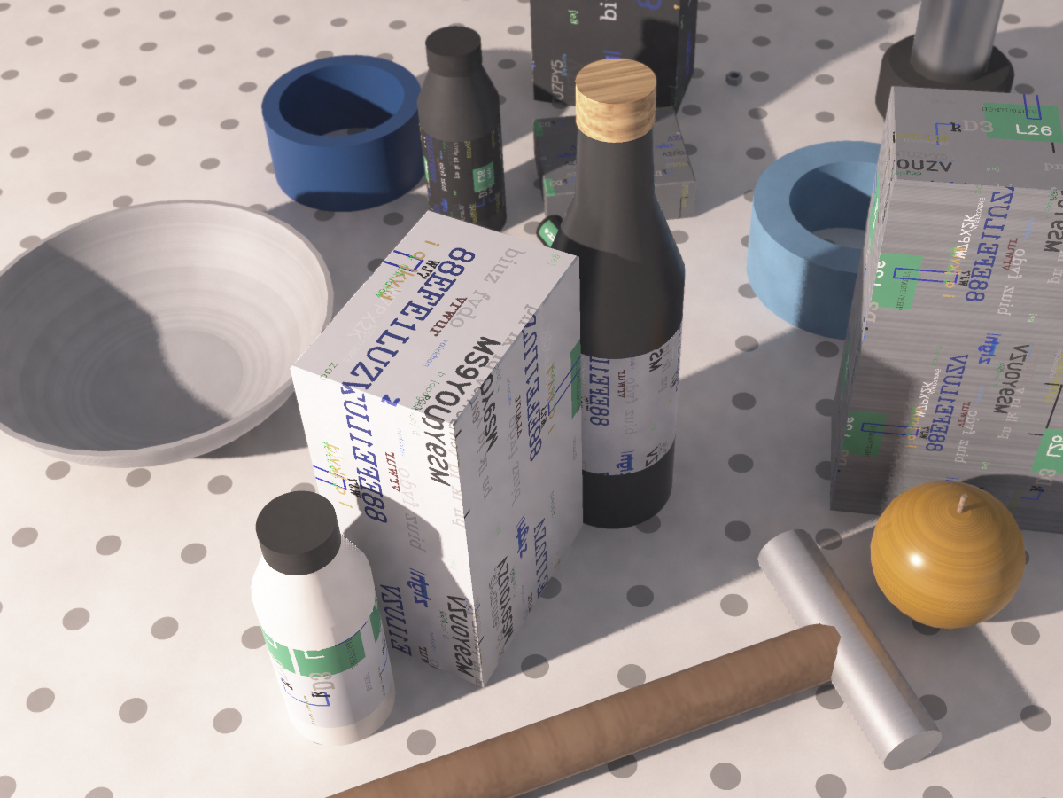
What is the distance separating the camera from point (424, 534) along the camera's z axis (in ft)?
1.74

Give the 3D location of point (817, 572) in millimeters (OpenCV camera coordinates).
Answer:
(126, 76, 599)

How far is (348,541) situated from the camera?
53.0cm

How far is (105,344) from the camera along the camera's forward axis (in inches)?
29.37

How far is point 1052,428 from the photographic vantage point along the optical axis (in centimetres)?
59.2

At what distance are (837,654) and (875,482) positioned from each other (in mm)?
97

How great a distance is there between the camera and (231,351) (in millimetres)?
741

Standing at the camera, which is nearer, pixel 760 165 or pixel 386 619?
pixel 386 619

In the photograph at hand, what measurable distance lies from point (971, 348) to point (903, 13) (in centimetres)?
47.0

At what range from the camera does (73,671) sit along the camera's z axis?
60.9cm

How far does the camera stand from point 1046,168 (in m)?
0.51

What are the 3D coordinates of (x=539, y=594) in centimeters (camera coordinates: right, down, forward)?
(0.3, 9.0, 62.5)

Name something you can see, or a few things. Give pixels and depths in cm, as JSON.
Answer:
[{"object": "hammer", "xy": [702, 697], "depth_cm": 56.1}]

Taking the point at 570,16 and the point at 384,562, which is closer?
the point at 384,562

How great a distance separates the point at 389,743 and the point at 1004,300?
31.3cm

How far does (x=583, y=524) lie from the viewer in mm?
655

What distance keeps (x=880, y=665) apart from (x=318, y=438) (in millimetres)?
250

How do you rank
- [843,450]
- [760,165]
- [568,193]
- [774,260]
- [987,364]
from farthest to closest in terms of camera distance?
[760,165], [568,193], [774,260], [843,450], [987,364]
